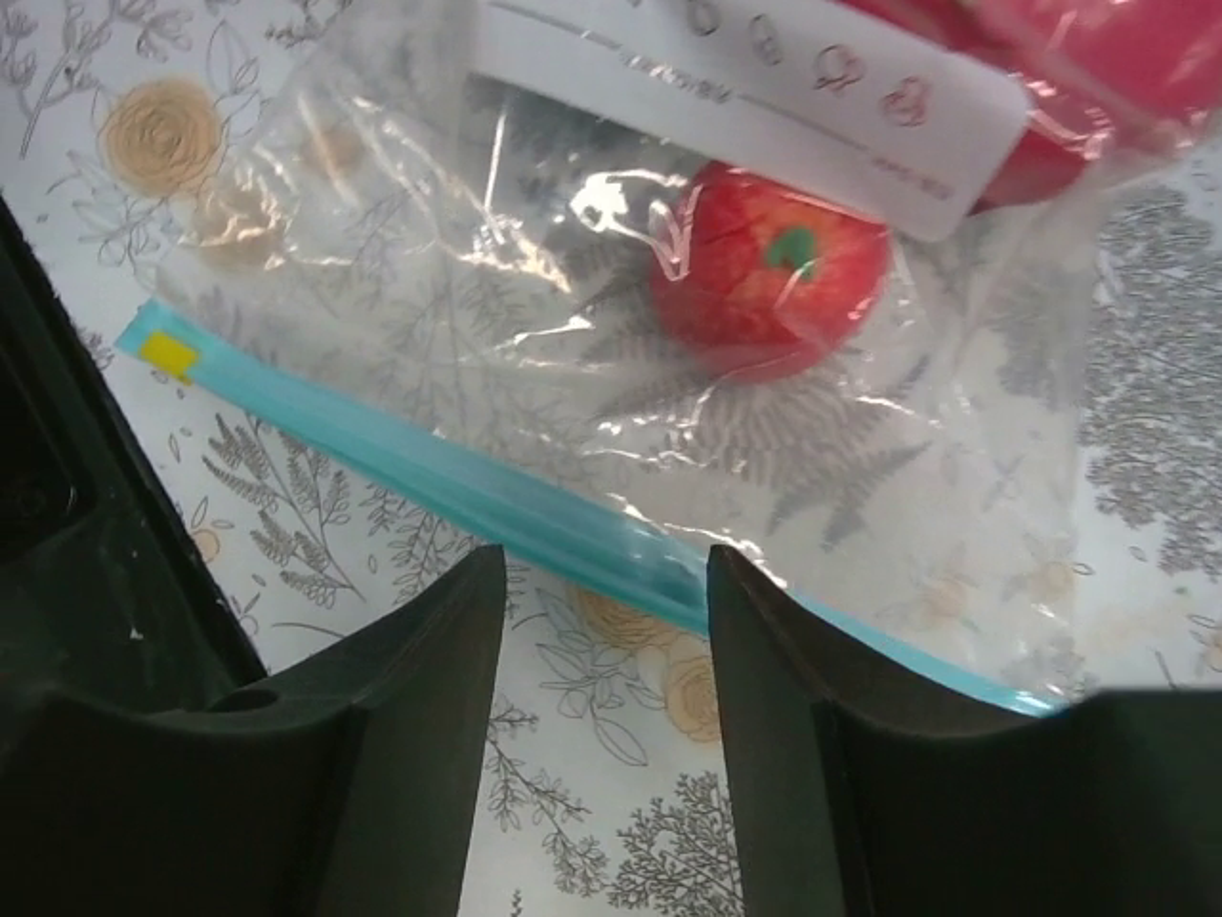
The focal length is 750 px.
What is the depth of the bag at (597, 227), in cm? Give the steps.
Real size: about 28.6 cm
Edges: (248, 141), (1085, 348)
Size in the image = sqrt((1085 - 248)^2 + (348 - 141)^2) = 862 px
Depth = focal length * real size / size in the image = 750 * 28.6 / 862 = 24.9 cm
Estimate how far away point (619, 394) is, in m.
0.242
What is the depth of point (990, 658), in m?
0.237
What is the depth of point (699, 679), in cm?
23.6
